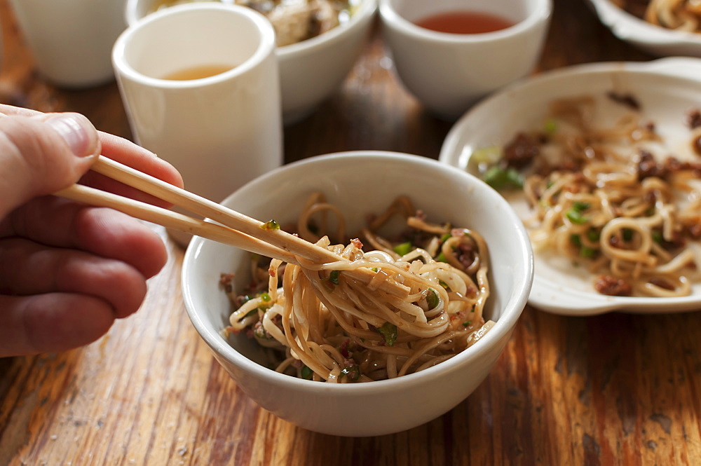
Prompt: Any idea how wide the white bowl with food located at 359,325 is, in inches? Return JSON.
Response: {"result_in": 4.6}

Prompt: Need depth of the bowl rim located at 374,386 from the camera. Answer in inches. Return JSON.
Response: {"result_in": 11.4}

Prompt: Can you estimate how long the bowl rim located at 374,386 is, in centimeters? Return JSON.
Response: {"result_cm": 10.8}

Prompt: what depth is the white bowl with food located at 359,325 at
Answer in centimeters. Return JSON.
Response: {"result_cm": 33.0}

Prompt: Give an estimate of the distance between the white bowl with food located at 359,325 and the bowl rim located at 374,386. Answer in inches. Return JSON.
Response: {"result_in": 1.7}

